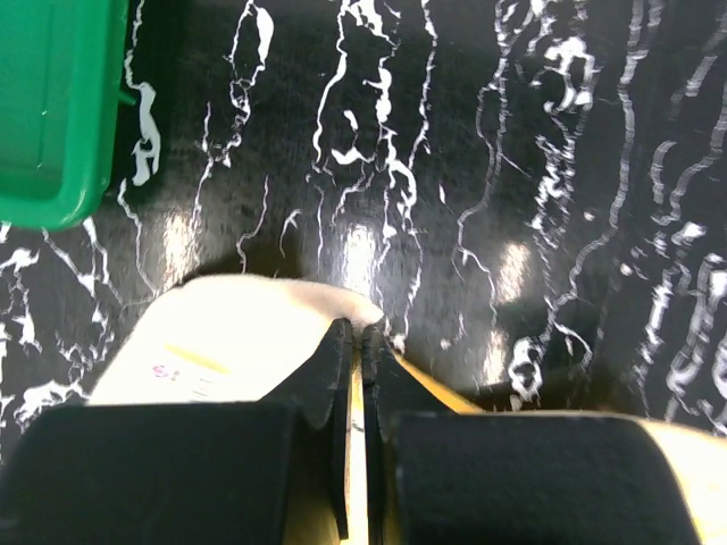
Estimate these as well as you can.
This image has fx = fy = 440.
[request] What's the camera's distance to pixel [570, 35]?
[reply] 0.265 meters
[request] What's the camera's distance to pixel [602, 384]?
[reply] 0.315 meters
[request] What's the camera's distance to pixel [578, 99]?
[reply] 0.273 meters
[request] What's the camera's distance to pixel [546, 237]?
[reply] 0.286 meters
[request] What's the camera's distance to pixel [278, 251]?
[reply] 0.257 meters
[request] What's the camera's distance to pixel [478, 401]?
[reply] 0.299 meters
